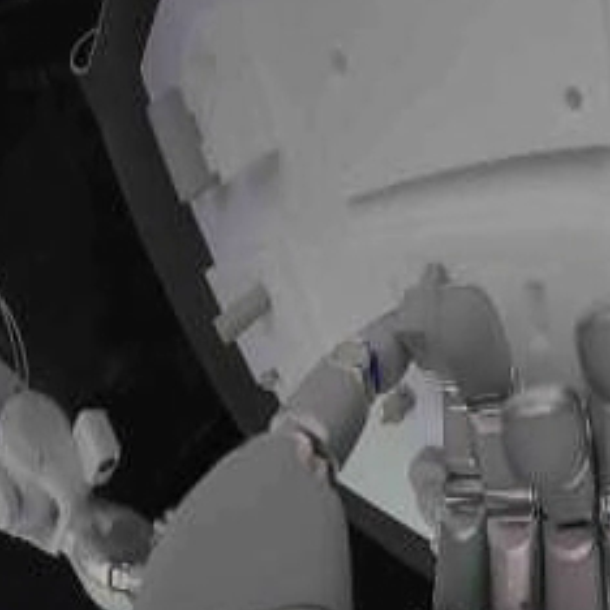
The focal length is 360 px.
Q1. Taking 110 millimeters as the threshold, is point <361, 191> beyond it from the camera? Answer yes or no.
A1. yes

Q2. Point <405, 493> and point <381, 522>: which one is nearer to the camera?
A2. point <405, 493>

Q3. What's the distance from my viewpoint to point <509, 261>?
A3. approx. 99 millimeters

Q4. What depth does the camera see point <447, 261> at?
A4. approx. 119 millimeters

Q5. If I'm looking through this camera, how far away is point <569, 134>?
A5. approx. 73 millimeters

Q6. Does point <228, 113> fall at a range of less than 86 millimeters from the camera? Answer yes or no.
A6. no

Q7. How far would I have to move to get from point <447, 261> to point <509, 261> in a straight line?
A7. approx. 24 millimeters

